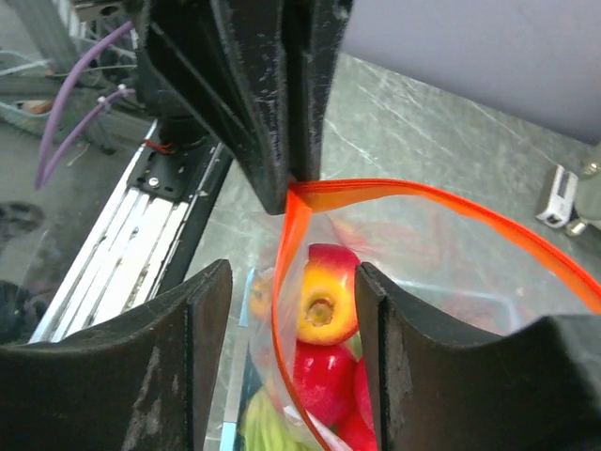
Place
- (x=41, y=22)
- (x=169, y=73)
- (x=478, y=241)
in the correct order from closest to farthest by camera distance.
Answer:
(x=169, y=73)
(x=478, y=241)
(x=41, y=22)

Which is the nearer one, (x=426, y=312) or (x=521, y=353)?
(x=521, y=353)

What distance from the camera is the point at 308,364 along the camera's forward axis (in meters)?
0.275

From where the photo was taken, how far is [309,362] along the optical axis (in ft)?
0.904

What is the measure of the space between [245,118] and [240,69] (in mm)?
24

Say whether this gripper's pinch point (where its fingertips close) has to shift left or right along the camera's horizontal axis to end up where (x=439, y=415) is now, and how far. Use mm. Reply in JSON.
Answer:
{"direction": "right", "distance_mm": 26}

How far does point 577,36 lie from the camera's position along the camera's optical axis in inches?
20.99

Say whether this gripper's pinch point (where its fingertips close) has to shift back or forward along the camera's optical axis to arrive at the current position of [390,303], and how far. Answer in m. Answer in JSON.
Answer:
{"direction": "back", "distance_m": 0.054}

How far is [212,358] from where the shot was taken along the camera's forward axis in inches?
4.75

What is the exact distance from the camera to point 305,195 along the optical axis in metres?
0.145

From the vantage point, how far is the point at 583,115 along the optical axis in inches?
25.35

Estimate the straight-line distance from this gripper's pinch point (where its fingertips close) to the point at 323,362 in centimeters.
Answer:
15.5

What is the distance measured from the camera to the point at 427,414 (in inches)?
2.62

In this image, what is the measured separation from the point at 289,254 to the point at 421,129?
50.7cm

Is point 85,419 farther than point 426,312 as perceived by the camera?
No

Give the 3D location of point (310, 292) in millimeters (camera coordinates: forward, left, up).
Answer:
(246, -2, -46)

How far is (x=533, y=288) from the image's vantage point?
51.6cm

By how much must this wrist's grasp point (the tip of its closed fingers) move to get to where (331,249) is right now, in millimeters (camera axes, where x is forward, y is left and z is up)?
(123, -20, -3)

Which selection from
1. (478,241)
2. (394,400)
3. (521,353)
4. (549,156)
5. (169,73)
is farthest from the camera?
(549,156)

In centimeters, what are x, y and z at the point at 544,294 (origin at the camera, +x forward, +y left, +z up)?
(51.6, -33.4, -10.1)

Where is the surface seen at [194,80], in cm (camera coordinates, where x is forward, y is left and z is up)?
(13.0, 4.0, 5.0)

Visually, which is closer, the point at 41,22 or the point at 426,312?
the point at 426,312

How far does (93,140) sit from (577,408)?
1.458 m

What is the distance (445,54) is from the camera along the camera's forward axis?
0.610 metres

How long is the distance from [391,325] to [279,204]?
73mm

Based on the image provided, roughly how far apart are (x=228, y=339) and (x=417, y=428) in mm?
364

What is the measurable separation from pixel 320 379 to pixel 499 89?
23.81 inches
